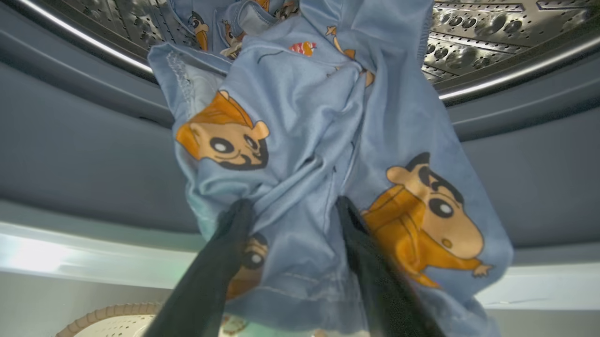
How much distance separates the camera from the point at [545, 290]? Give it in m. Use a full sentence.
The distance from the camera to the point at [545, 290] is 0.118 m.
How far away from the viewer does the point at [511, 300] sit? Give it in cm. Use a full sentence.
From the lens, the point at [511, 300] is about 12.4 cm away.
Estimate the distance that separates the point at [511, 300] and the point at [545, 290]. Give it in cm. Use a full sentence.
The point at [545, 290] lies at a distance from the point at [511, 300] of about 1.8 cm.
